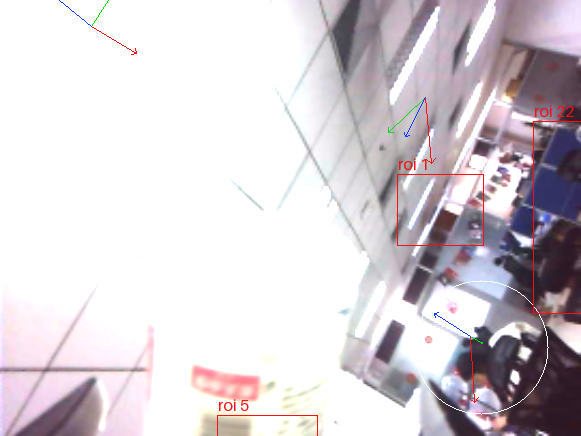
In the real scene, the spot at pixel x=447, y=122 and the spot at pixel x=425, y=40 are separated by 1.86 m, point to point.
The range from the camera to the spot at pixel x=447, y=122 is 5.38 m.
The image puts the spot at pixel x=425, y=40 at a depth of 3.74 m.
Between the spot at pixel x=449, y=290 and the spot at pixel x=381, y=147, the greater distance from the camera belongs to the spot at pixel x=449, y=290.
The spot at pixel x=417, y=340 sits 6.54 m from the camera.
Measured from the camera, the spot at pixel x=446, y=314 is 6.39 m away.
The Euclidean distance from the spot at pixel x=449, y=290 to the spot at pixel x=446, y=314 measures 0.38 m.
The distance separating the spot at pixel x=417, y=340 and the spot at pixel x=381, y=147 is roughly 3.81 m.
